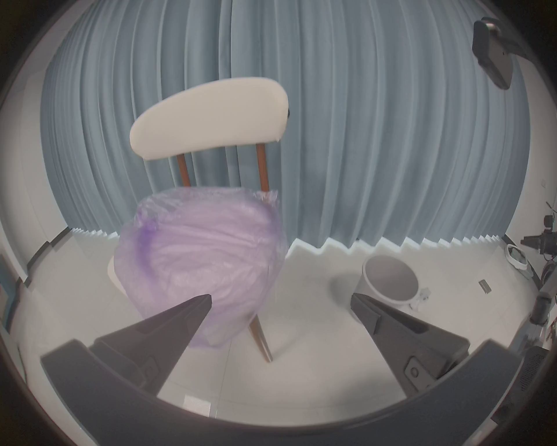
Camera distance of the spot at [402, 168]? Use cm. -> 55.4 cm.
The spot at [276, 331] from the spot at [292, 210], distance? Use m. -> 0.563 m.
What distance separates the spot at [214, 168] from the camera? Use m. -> 0.674 m.
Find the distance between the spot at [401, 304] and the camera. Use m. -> 0.350 m.
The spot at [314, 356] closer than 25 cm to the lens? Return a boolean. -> False
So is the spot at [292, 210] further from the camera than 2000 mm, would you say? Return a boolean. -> False
